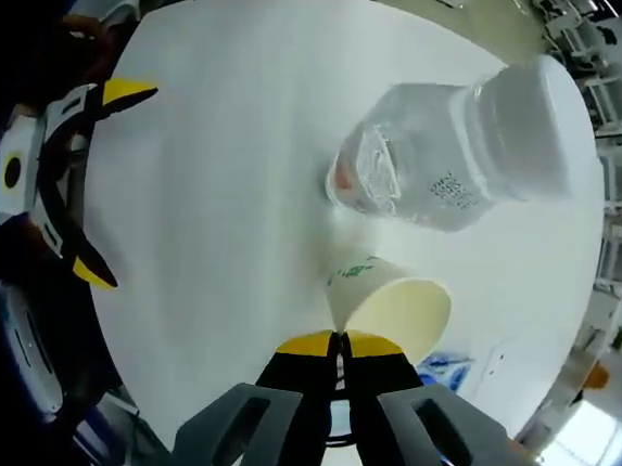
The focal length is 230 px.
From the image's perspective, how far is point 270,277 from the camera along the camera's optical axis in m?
0.20

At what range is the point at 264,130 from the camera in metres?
0.19

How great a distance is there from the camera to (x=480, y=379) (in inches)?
10.02

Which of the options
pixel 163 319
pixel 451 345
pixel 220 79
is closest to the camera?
pixel 220 79

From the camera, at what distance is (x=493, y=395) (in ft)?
0.89

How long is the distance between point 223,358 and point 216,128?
0.23 meters

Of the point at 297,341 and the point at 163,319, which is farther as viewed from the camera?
the point at 163,319

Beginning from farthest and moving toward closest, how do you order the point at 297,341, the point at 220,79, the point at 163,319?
the point at 163,319 → the point at 220,79 → the point at 297,341

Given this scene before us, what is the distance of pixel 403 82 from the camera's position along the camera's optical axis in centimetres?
18.8

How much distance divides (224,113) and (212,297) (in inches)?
6.87

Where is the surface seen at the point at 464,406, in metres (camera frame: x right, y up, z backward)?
(0.043, -0.053, -0.042)

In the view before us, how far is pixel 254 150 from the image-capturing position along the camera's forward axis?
19.0cm

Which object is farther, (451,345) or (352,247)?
(451,345)

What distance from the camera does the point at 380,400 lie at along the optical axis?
5.2 cm

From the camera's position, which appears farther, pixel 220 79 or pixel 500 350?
pixel 500 350

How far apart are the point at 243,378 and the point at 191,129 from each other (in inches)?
10.57

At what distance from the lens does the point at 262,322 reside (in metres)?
0.21

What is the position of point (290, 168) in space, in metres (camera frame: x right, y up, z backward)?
(-0.019, 0.056, -0.194)

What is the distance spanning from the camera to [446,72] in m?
0.19

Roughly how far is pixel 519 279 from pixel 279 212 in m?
0.35

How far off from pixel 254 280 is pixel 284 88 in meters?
0.18

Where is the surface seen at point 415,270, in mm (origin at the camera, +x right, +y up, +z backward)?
(105, -39, -215)

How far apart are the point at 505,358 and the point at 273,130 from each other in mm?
502
